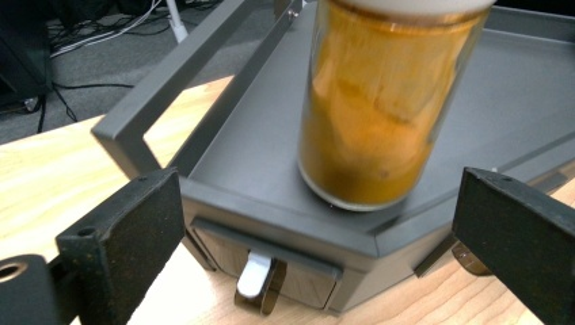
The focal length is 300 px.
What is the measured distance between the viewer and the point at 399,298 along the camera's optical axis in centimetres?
26.3

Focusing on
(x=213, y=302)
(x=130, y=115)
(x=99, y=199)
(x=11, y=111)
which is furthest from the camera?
(x=11, y=111)

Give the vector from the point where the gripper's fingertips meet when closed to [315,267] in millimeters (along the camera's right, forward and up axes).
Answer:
(5, 44, -49)

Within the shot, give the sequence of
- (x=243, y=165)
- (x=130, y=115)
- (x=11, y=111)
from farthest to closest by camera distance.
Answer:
(x=11, y=111)
(x=243, y=165)
(x=130, y=115)

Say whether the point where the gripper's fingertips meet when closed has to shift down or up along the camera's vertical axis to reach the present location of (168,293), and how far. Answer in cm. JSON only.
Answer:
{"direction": "down", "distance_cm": 11.1}

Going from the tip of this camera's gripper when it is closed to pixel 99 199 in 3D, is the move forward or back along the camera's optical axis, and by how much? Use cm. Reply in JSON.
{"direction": "forward", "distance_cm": 20.2}

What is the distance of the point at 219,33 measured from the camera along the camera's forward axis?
200mm

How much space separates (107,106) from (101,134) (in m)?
1.56

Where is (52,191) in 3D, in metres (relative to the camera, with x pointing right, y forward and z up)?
(-0.258, 0.320, -0.032)

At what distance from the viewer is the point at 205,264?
0.26 metres

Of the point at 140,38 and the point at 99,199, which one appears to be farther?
the point at 140,38

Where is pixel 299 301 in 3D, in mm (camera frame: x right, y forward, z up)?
(10, 253, -120)

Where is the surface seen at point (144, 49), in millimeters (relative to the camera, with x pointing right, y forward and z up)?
(-857, 1751, 680)

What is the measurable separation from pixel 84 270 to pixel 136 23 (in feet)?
7.52

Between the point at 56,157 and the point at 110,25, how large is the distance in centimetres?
200.9

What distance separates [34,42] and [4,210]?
178.4 cm

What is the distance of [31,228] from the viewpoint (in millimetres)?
295

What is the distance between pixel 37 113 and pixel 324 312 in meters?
1.74

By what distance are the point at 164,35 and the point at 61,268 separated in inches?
82.37

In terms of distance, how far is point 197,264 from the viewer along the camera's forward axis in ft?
0.92

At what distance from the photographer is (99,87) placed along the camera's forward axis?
1.53m

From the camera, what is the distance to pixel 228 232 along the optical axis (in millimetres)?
169

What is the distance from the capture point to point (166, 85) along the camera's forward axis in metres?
0.17

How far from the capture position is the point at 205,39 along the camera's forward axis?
187 millimetres

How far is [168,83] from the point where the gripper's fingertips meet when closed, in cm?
10.8

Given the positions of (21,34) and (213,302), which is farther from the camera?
(21,34)

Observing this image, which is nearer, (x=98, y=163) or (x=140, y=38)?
(x=98, y=163)
